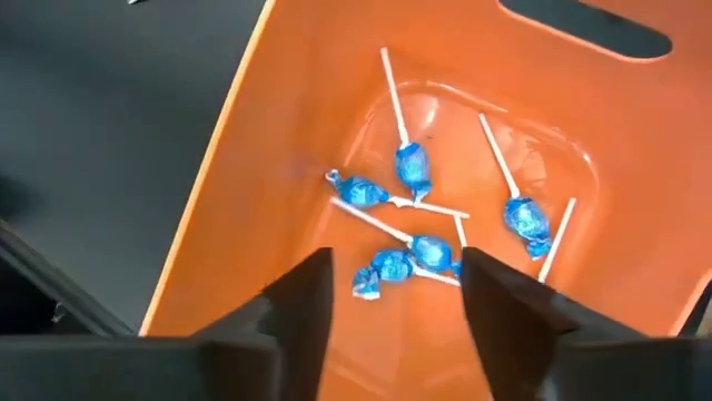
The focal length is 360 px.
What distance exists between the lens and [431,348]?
221 millimetres

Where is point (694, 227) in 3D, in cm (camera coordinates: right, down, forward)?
(13.0, 1.0, 14.0)

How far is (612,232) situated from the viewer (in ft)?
0.607

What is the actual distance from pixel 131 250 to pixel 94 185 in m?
0.055

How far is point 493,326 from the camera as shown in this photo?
8.3cm

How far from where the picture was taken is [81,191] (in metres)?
0.266

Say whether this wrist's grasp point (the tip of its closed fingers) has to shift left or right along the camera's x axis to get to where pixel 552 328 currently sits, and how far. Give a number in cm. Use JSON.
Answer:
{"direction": "right", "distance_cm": 2.2}

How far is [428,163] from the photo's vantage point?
21.1cm

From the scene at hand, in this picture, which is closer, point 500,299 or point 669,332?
point 500,299

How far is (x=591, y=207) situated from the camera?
19.6cm

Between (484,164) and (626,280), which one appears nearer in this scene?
(626,280)

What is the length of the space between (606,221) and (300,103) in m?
0.168

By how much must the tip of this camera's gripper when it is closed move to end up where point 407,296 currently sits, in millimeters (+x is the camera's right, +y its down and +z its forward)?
(18, 39, 111)

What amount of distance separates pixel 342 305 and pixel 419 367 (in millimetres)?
61

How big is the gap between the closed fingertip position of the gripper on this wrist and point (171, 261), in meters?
0.072

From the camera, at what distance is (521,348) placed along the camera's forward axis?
0.234 feet

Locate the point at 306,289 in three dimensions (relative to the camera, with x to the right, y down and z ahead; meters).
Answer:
(-0.012, 0.018, 0.077)

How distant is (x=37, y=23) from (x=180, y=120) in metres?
0.133

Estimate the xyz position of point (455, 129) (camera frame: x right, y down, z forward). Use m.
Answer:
(0.054, -0.042, 0.207)

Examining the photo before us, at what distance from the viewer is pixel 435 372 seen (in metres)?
0.221

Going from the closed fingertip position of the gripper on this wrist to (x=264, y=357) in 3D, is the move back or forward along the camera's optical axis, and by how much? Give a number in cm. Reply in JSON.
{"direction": "back", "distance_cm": 5.6}

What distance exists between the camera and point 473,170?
0.207 meters

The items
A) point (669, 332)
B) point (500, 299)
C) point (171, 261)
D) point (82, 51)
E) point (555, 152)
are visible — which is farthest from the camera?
point (82, 51)

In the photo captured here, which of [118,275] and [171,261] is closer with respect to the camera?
[171,261]

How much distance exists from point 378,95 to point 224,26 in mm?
116

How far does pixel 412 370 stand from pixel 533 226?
0.114 meters

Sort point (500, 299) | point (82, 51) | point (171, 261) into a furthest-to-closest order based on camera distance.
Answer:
point (82, 51) > point (171, 261) > point (500, 299)
